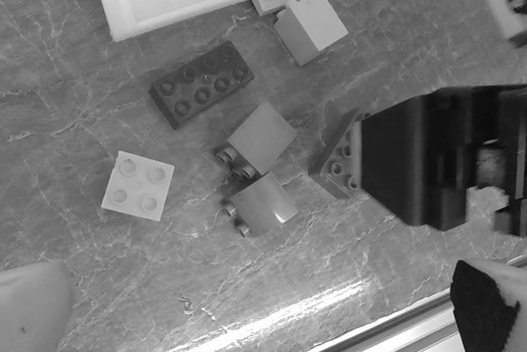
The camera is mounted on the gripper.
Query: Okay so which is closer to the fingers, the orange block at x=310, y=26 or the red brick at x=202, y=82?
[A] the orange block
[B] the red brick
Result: B
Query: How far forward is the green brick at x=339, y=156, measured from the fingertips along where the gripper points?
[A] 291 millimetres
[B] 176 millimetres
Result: B
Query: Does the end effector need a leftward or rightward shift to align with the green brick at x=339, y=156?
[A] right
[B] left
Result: A
